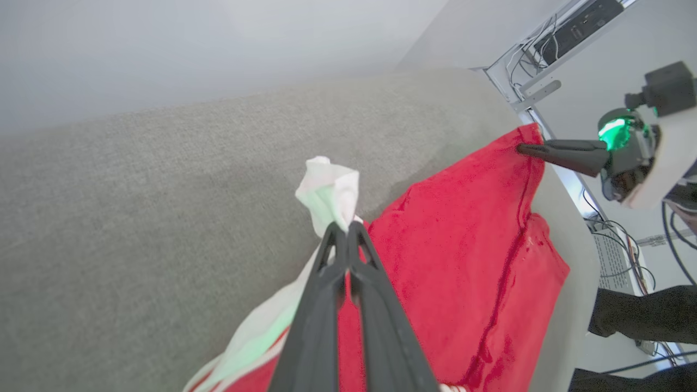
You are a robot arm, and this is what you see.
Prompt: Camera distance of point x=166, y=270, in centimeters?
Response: Roughly 17.6 centimeters

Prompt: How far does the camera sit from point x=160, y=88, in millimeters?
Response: Roughly 337 millimeters

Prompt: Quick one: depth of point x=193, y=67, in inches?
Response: Roughly 13.1 inches

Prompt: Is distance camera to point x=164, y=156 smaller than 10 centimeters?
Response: No

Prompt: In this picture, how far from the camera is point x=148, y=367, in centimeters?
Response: Roughly 15.2 centimeters

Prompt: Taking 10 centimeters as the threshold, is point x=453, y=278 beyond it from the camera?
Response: Yes

